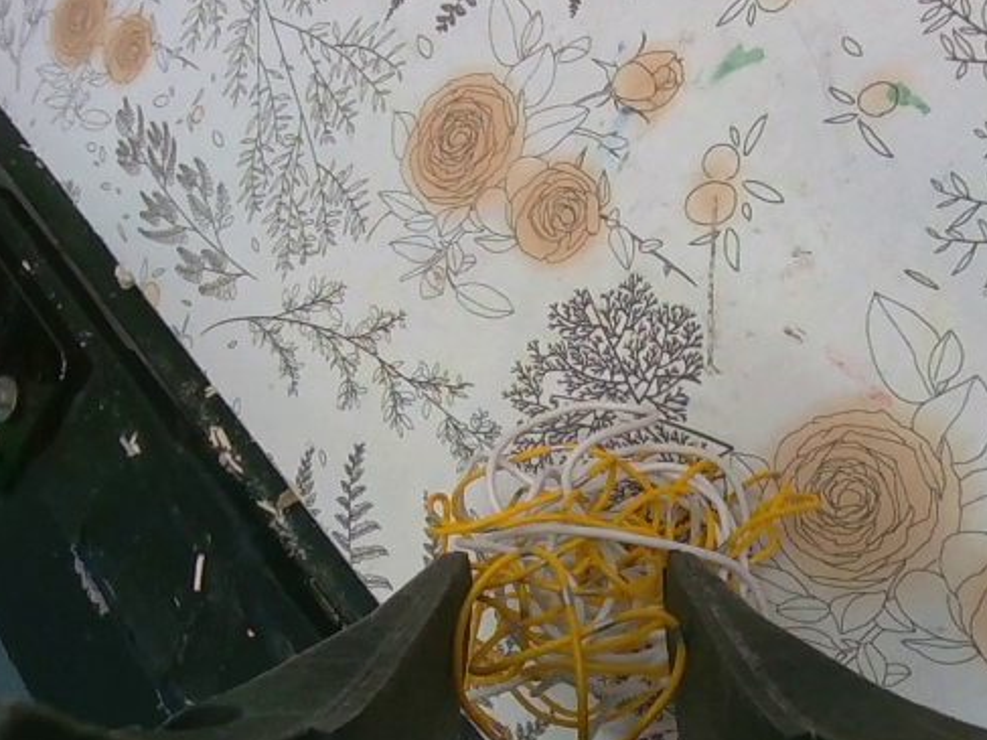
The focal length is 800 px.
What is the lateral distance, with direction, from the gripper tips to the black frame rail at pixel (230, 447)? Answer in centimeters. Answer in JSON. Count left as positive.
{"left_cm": 11.9}

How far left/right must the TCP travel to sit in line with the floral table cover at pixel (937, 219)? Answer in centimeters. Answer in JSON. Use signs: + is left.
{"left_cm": -7.8}

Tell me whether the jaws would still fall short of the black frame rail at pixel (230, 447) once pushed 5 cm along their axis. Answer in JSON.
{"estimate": true}

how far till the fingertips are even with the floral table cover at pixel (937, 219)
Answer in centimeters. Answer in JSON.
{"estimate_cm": 6.7}

